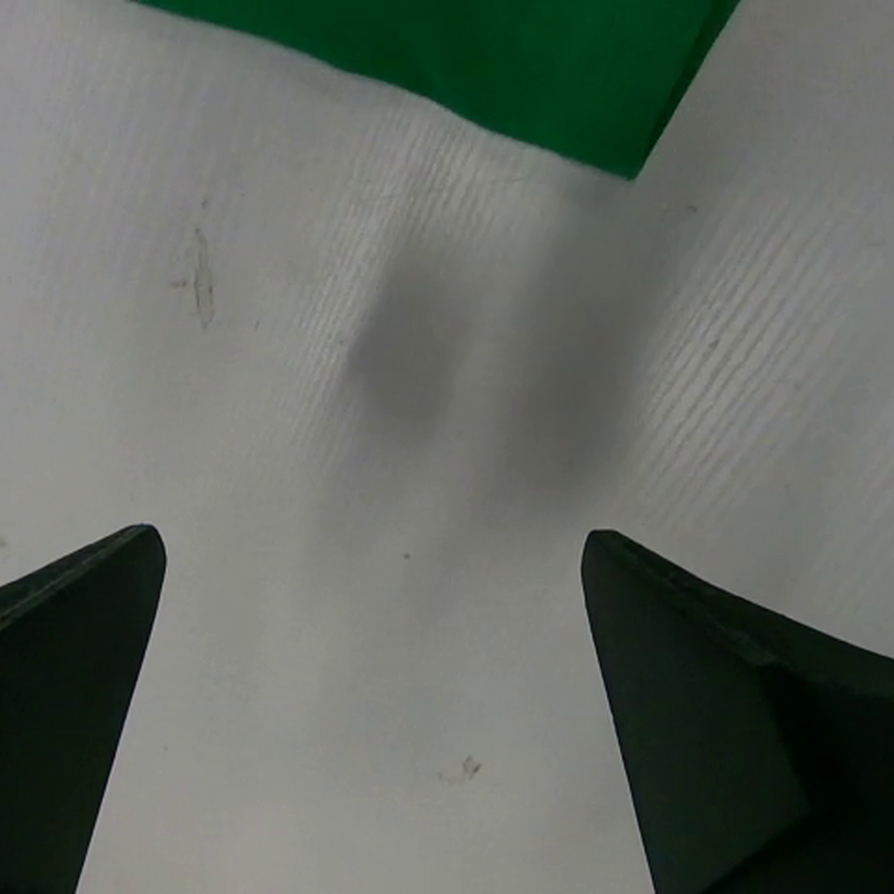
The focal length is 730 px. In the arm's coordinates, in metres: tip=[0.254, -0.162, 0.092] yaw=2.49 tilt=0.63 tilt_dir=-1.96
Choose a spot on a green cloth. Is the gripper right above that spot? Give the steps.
Green cloth: pixel (582, 79)
Where the gripper would land: (428, 446)
Gap right in the image: about 0.040 m
Gap up in the image: about 0.098 m
Image right, in the arm's axes = (cos(yaw), sin(yaw)) = (cos(2.49), sin(2.49)) = (-0.795, 0.606)
Image up, in the arm's axes = (-sin(yaw), cos(yaw)) = (-0.606, -0.795)
Move = gap right * image right + gap up * image up = 0.040 * (-0.795, 0.606) + 0.098 * (-0.606, -0.795) = (-0.091, -0.054) m
New position = tip + move = (0.254, -0.162) + (-0.091, -0.054) = (0.163, -0.216) m
Length of the move = sqrt((-0.091)^2 + (-0.054)^2) = 0.106 m
Lined up (within 0.02 m)? 0.106 >= 0.02, so no
